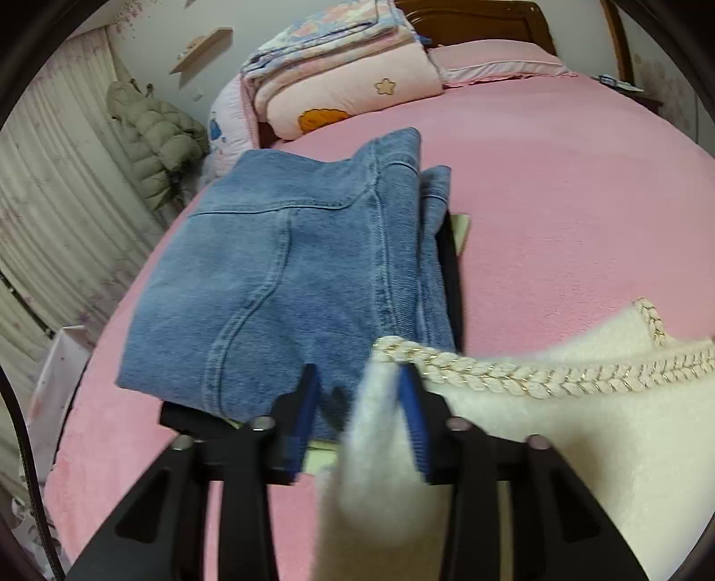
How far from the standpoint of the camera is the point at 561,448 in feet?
0.280

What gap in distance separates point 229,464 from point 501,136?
49.6cm

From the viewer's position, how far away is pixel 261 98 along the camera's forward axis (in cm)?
74.3

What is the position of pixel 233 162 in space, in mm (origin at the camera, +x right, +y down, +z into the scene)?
(-455, -519, 856)

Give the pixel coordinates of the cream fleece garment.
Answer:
[581,447]

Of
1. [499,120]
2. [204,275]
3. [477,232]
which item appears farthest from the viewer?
[499,120]

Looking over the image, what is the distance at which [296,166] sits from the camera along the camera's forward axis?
23.6 centimetres

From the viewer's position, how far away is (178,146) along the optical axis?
1070mm

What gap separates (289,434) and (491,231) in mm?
222

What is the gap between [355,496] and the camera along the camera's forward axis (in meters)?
0.090

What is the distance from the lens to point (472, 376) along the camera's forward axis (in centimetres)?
11.4

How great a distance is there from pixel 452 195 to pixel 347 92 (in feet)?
2.293

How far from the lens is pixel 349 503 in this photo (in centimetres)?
8.9

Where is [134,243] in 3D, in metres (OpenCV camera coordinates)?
(-1.400, -0.368, 1.290)

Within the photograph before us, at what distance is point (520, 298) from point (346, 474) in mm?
153

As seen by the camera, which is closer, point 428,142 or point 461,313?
point 461,313

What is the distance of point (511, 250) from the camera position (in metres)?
0.193

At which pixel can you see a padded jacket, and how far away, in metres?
(157,139), 0.974 metres

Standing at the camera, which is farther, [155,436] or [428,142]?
[428,142]
